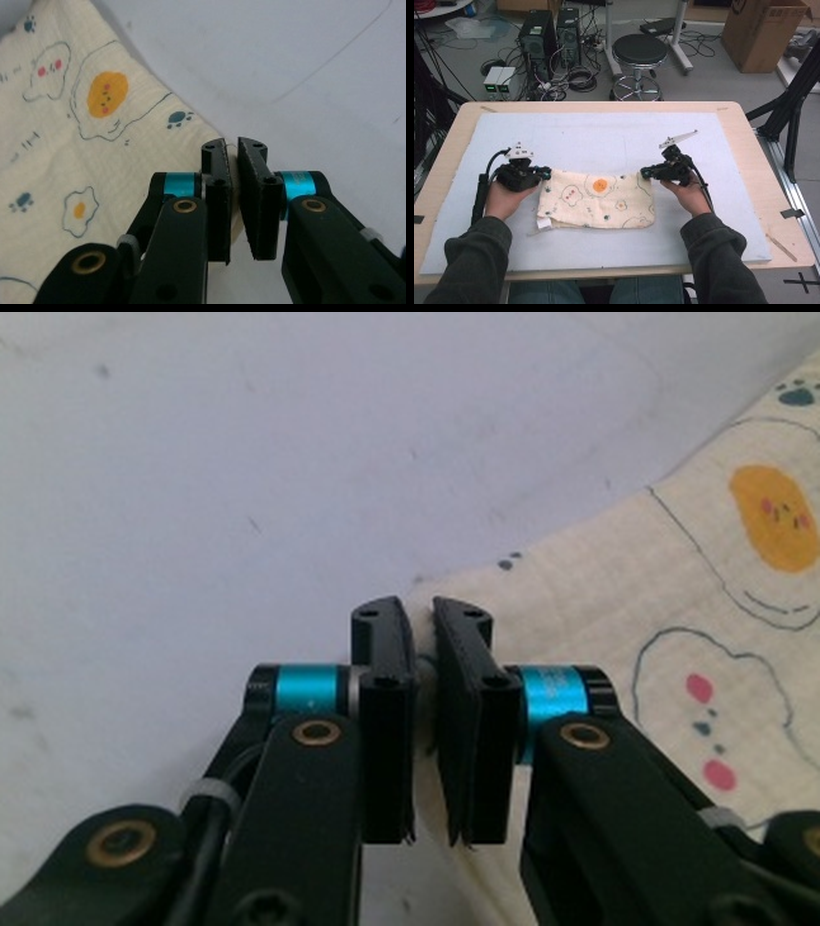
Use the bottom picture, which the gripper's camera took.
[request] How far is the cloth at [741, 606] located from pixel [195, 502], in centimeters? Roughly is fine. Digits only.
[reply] 17
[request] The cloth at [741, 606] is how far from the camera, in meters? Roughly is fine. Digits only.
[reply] 0.18
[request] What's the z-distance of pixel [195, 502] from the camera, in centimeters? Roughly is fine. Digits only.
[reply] 18
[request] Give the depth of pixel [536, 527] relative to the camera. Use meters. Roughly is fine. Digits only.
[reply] 0.19
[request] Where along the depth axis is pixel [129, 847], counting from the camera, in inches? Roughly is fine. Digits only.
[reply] 2
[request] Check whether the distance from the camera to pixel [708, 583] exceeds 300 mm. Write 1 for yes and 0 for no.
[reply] 0
